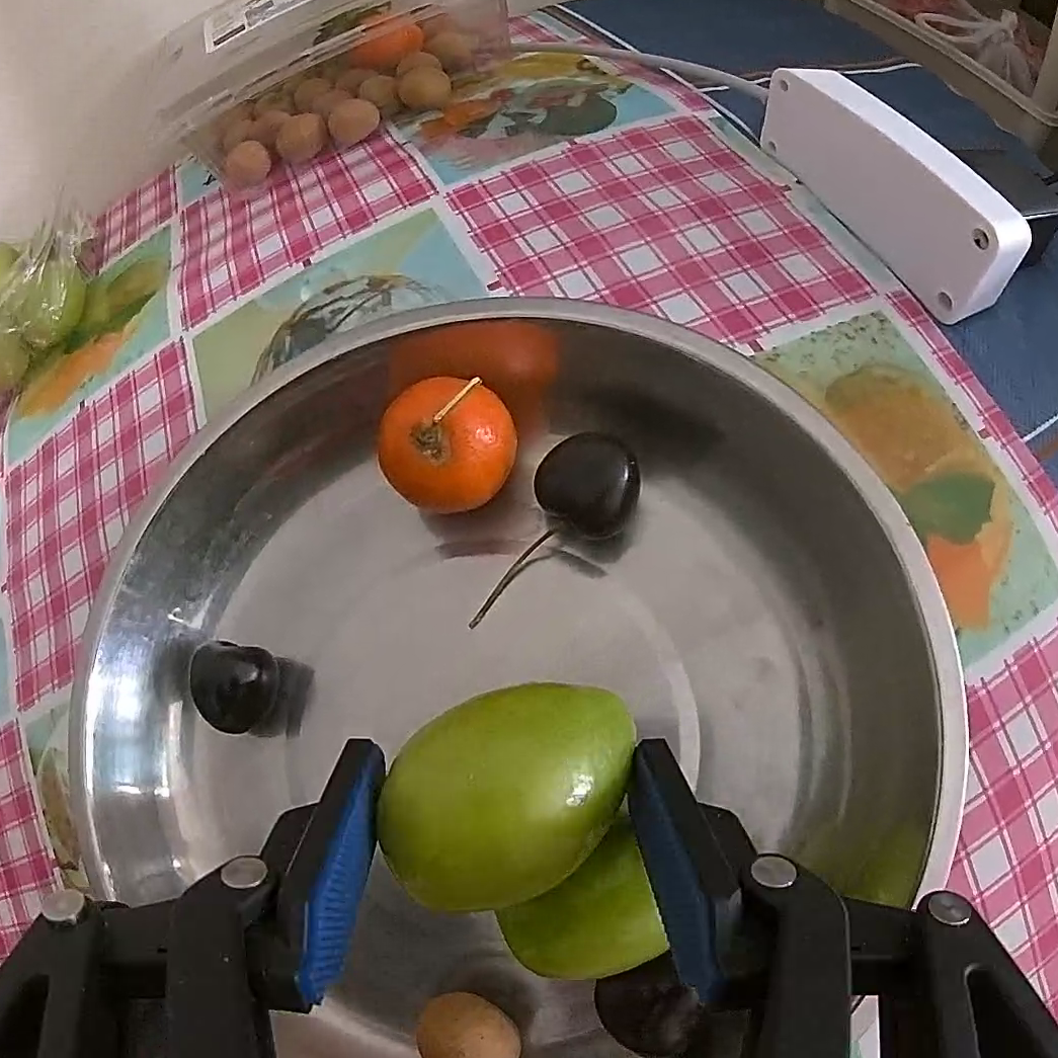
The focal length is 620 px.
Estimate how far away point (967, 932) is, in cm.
5.4
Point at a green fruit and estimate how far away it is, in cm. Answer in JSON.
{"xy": [504, 827], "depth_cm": 9.7}
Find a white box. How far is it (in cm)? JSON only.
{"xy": [899, 194], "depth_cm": 15.0}
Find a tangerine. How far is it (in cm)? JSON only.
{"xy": [449, 444], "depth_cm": 15.2}
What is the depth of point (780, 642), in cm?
14.9
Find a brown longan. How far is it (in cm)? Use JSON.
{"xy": [469, 1037], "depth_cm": 12.0}
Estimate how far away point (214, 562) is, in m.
0.179
